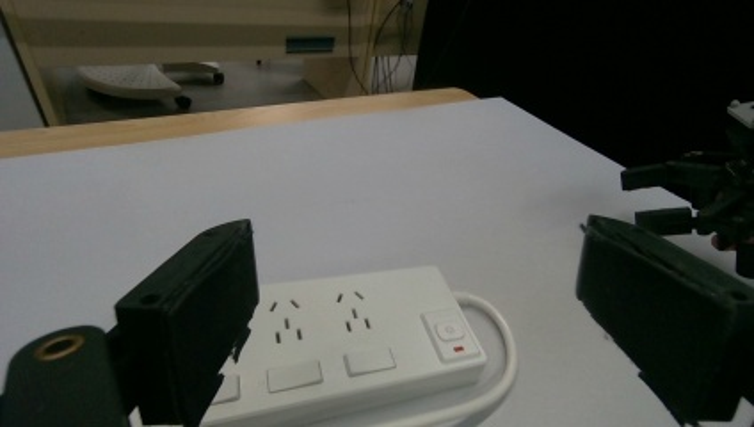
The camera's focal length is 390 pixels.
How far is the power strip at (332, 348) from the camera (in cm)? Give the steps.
True span ~ 14.7 cm
Edges: (239, 359), (472, 333)
Span in the image = sqrt((472 - 239)**2 + (359 - 333)**2) = 234 px
Depth = focal length * true span / span in the image = 390 * 14.7 / 234 = 24.5 cm
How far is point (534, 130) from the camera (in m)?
0.619
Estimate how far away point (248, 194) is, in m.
0.375
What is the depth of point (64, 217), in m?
0.313
